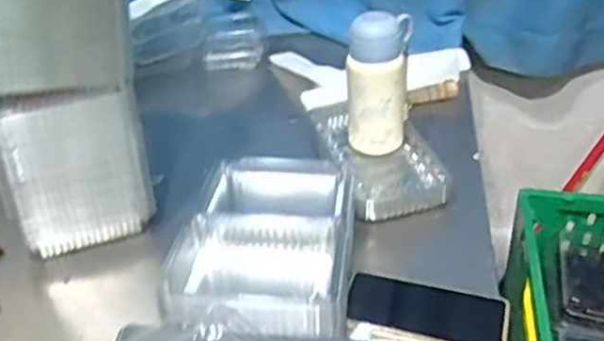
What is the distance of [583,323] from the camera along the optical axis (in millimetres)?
792

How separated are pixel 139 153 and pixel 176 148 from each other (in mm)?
444

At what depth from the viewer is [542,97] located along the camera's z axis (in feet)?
4.688

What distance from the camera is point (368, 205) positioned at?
84.3cm

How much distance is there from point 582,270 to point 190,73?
722mm

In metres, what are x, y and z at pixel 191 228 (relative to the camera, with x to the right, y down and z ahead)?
(-0.119, 0.062, 0.719)

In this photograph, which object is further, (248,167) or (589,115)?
(589,115)

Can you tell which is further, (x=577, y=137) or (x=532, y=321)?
(x=577, y=137)

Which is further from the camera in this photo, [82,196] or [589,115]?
[589,115]

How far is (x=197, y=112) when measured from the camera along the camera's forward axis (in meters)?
1.254

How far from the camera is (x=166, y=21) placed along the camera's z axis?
4.073ft

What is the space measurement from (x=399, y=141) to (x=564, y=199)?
222 millimetres

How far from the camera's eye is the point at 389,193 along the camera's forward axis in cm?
86.6

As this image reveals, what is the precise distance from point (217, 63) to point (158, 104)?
0.438ft

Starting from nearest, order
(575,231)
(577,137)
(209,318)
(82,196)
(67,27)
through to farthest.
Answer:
(209,318) < (67,27) < (82,196) < (575,231) < (577,137)

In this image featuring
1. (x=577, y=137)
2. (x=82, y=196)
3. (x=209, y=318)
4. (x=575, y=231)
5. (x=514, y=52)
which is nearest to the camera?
(x=209, y=318)

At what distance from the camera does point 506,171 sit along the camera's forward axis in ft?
5.218

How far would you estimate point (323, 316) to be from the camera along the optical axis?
0.599 meters

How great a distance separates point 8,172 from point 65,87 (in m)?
0.119

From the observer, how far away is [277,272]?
72.3cm

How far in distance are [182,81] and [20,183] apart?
1.655 ft

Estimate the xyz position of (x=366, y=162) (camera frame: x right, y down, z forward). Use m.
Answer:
(0.088, -0.011, 0.936)

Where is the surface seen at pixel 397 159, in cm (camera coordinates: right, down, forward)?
(12.9, -1.5, 92.7)
